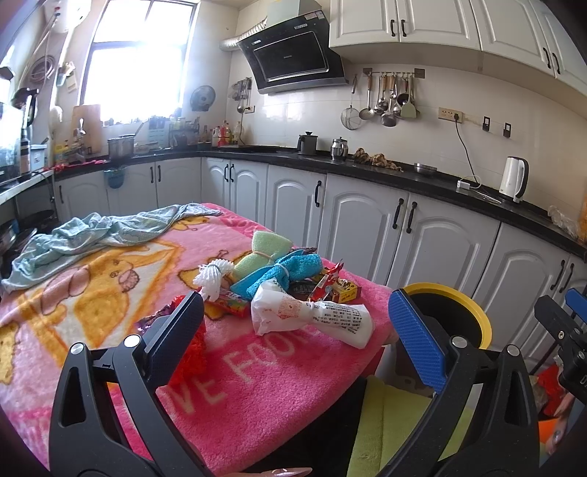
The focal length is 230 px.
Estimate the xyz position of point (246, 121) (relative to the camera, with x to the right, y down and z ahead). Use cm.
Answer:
(-48.0, -115.2, 209.0)

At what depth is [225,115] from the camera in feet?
7.365

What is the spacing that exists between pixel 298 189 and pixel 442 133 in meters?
0.937

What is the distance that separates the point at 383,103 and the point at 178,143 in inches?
72.26

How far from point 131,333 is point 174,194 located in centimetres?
164.7

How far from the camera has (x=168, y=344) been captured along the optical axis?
0.236 feet

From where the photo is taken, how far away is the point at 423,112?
41.99 inches

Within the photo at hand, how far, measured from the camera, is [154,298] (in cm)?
32.8

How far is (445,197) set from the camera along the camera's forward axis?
26.64 inches

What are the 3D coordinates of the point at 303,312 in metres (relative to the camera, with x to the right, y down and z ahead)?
(0.013, 0.100, 0.274)

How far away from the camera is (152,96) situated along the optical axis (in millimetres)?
1569

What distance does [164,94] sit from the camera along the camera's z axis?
1658 millimetres

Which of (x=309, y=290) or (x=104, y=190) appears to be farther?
(x=104, y=190)

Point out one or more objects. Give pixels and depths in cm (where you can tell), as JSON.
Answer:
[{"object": "red net ball", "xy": [193, 352]}, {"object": "pink blanket-covered table", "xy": [109, 293], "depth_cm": 30.6}, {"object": "light blue cloth", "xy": [91, 235]}, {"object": "green sponge", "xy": [264, 250], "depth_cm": 43.0}, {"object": "white plastic bag", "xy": [312, 315], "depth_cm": 27.6}]

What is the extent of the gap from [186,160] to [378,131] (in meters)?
1.475

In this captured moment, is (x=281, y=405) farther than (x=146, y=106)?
No

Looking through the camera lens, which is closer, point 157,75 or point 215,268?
point 215,268

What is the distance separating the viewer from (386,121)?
1243 millimetres
